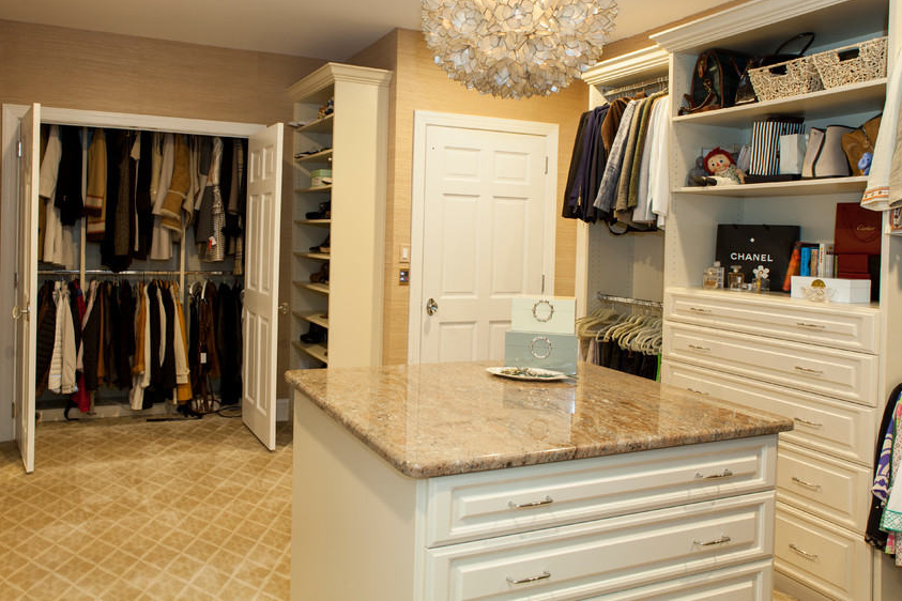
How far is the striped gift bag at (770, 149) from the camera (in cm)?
304.1
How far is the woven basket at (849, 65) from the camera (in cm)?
256.2
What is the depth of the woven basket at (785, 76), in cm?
283.0
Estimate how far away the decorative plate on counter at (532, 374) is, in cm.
232.0
